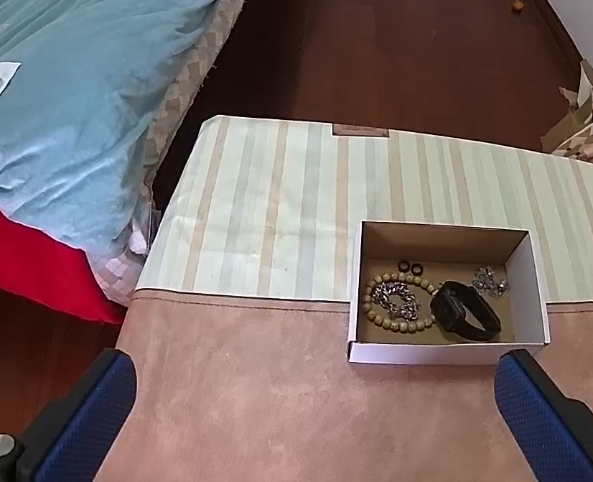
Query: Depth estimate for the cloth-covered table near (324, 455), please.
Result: 371 mm
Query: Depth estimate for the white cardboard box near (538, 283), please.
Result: 366 mm
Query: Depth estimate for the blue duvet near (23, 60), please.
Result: 446 mm
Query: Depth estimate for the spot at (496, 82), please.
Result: 1268 mm
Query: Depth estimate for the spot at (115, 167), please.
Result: 477 mm
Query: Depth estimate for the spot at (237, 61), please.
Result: 1359 mm
